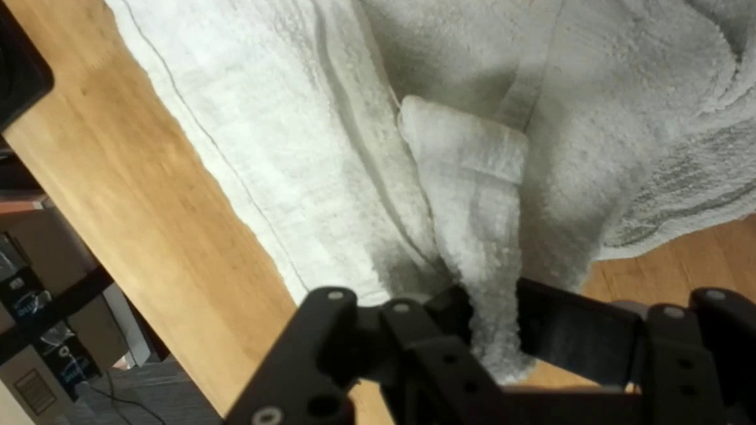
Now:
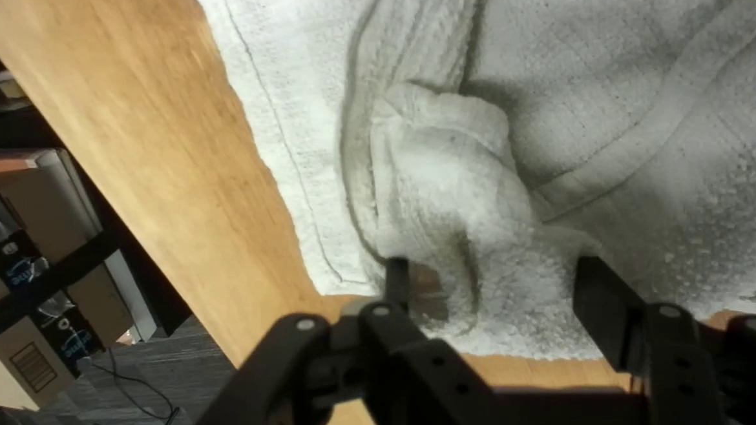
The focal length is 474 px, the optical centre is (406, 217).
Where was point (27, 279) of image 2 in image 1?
[31, 311]
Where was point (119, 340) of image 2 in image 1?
[115, 365]
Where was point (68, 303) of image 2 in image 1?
[68, 332]
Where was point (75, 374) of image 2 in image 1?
[73, 398]
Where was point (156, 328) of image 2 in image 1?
[150, 353]
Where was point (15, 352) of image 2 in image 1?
[18, 378]
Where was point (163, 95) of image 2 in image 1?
[142, 191]
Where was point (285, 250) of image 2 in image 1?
[235, 303]
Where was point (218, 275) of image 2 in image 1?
[187, 320]
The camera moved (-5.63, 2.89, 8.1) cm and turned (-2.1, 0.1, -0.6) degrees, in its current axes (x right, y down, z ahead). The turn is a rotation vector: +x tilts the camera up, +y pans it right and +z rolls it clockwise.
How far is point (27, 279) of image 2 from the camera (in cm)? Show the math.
Same point in image 1: (31, 311)
Lens distortion: small
Without the rotation = (31, 311) rotated by (2.1, -0.1, 0.6) degrees = (31, 289)
Shift in y = 289 - 279 = 10 px
Pixels from centre = 289 - 217 = 72 px
Depth = (focal length · move down - pixels from centre · move ahead) / shift = (474 · 2.89 - 72 · 8.1) / 10 = (1369.86 - 583.2) / 10 = 786.66 / 10 = 78.7 cm
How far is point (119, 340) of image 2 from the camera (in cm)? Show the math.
Same point in image 1: (115, 365)
Lens distortion: small
Without the rotation = (115, 365) rotated by (2.1, -0.1, 0.6) degrees = (116, 343)
Shift in x = 116 - 119 = -3 px, too small to triangulate
Depth ≈ 94.5 cm
